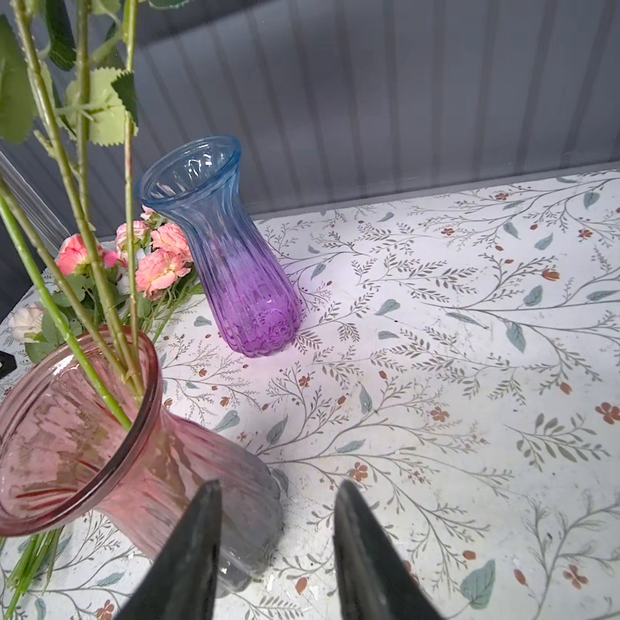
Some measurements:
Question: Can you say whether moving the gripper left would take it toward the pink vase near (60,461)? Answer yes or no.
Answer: Yes.

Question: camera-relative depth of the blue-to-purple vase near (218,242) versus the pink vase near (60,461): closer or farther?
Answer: farther

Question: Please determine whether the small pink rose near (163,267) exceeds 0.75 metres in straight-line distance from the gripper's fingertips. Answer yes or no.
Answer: No.

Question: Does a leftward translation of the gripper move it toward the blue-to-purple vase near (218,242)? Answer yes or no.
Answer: Yes.

